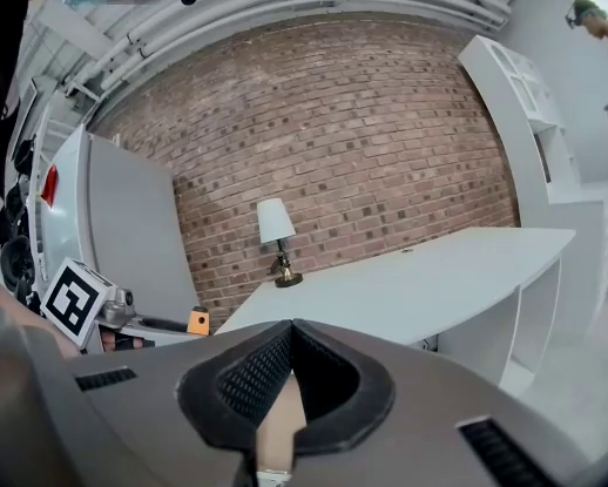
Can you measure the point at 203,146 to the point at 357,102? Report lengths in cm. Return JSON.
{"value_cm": 94.6}
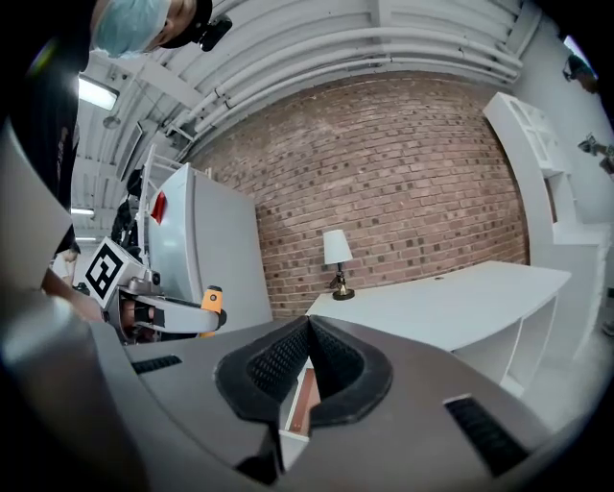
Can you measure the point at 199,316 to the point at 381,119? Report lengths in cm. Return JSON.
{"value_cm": 142.7}
